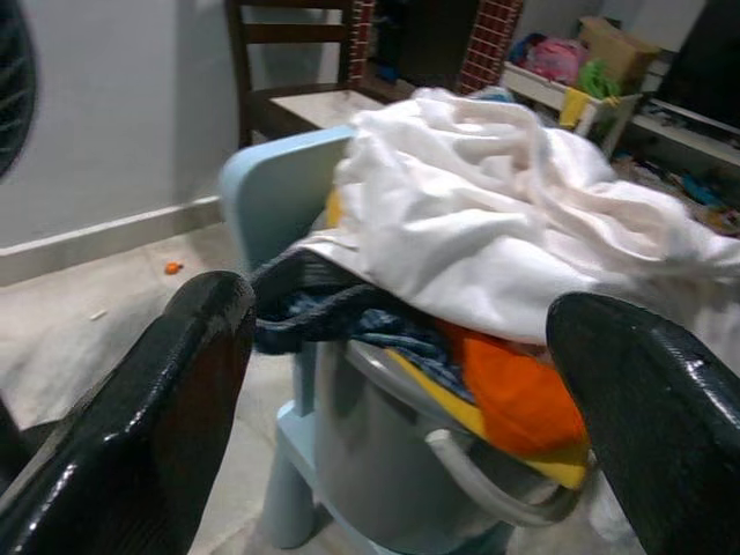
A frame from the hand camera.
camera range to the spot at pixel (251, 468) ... 85.5 cm
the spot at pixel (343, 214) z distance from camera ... 30.7 cm
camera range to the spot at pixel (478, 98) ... 36.1 cm
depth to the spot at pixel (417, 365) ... 30.2 cm
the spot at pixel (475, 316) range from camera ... 27.2 cm
